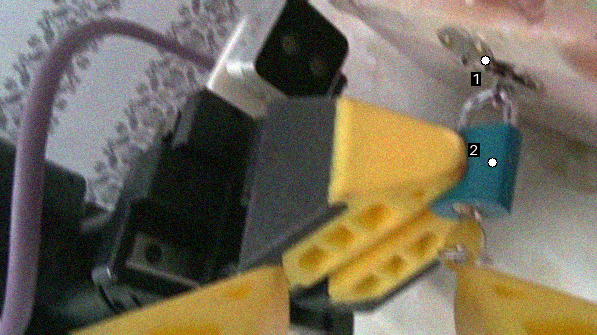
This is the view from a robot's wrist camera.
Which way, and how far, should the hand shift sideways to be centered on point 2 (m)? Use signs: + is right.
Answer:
0.032
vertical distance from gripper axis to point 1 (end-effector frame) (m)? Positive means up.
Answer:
0.024
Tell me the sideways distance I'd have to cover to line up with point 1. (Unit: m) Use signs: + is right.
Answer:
0.034
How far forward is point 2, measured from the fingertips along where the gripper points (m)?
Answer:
0.041
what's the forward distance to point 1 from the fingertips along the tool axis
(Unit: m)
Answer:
0.064
